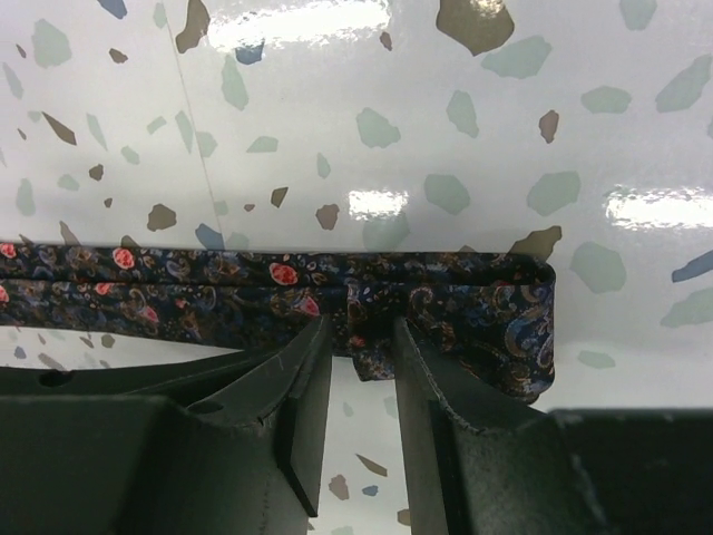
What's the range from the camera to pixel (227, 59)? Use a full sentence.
From the lens, pixel (227, 59) is about 0.15 m away.
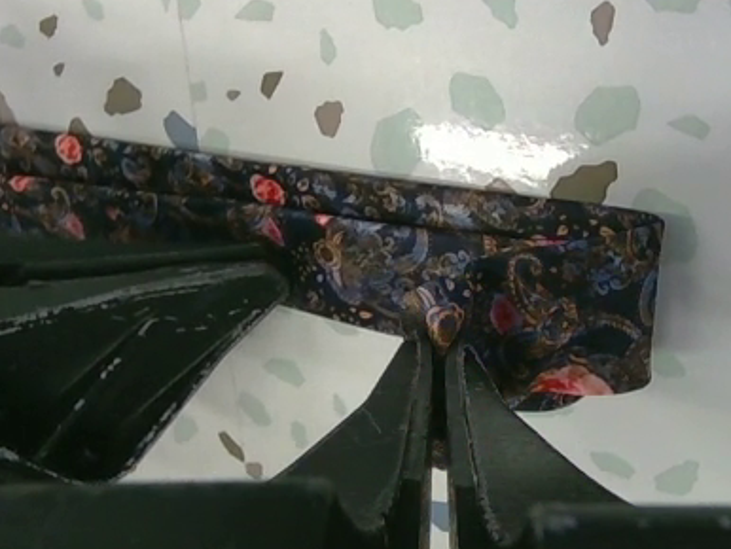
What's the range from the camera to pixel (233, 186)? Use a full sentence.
From the lens, pixel (233, 186) is about 0.23 m away.
